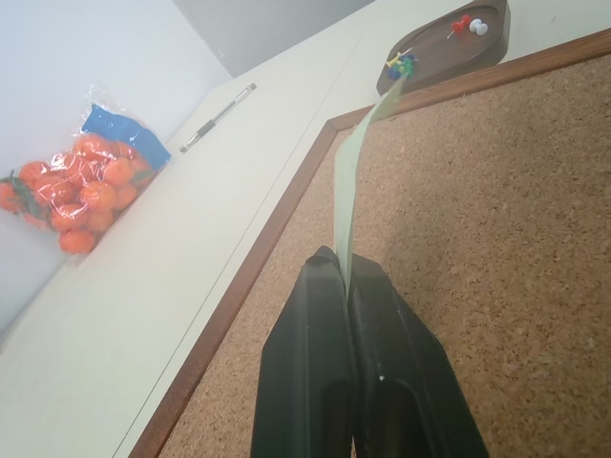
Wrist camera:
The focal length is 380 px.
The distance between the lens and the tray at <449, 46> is 26.0cm.
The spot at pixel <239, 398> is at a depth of 15.8cm.
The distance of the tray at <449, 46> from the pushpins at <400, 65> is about 3.5cm.
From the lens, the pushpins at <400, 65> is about 27.4cm away.
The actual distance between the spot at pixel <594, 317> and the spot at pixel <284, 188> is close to 21.8cm.
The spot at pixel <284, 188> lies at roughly 28.9cm from the camera.
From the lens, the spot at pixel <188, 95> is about 71.9cm away.
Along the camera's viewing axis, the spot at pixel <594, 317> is 10.1cm out.
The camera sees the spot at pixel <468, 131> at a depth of 18.4cm.
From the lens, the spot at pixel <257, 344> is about 17.3cm away.
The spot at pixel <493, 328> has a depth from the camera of 11.5cm.
